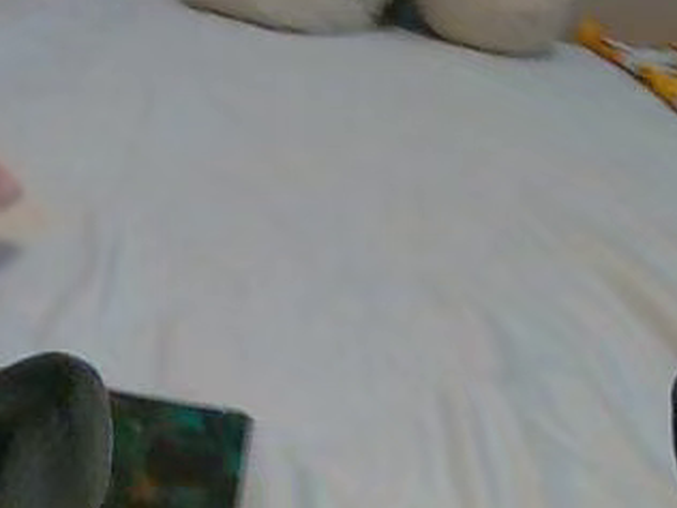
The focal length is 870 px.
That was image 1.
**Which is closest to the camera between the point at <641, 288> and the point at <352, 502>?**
the point at <352, 502>

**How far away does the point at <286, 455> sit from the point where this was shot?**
34.7 centimeters

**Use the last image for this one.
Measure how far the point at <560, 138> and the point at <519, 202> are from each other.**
20.1 centimeters

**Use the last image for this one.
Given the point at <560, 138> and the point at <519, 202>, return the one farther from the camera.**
the point at <560, 138>

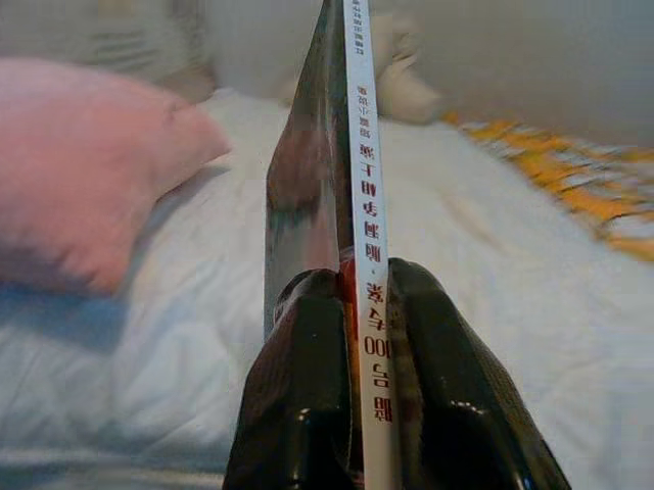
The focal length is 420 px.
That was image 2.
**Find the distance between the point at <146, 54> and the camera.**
93.0 centimeters

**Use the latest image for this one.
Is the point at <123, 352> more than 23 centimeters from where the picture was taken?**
yes

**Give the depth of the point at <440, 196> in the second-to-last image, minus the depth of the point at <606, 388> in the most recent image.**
28.0 centimeters

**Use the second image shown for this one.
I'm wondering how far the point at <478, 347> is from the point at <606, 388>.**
37.3 centimeters

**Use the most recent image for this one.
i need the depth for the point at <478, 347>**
6.6 centimeters

